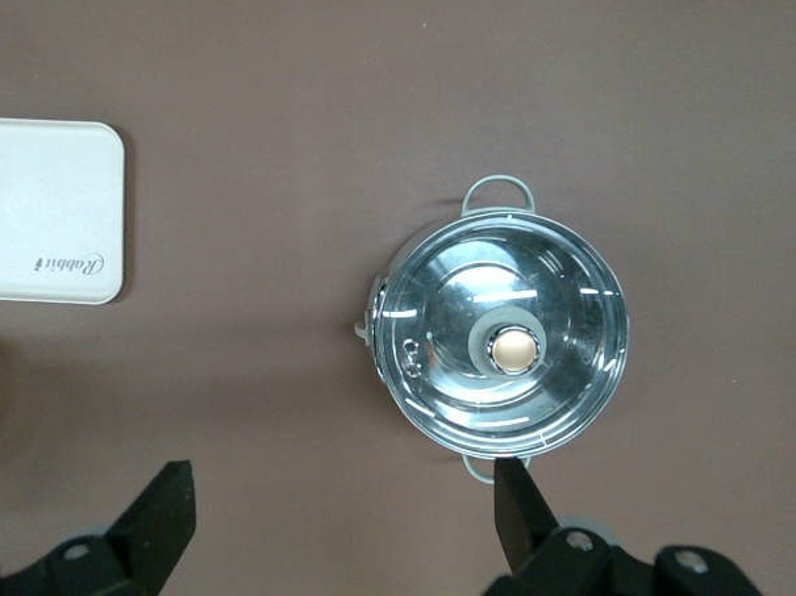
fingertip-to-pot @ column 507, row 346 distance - 308 mm
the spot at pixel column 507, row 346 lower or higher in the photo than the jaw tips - higher
